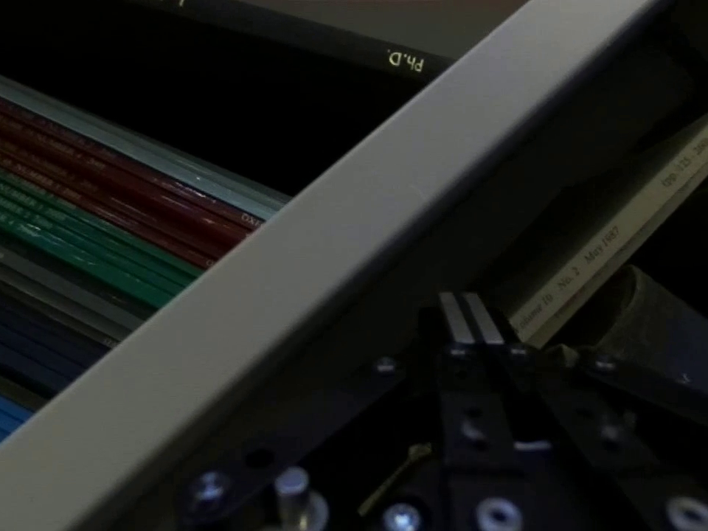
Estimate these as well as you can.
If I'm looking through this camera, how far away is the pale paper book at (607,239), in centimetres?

18.9 cm

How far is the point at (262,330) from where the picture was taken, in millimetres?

117 mm

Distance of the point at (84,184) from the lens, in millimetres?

248 mm

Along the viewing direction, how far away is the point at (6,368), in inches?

9.4 in

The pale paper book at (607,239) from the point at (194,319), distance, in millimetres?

153 mm

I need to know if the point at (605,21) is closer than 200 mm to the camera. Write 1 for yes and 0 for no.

1

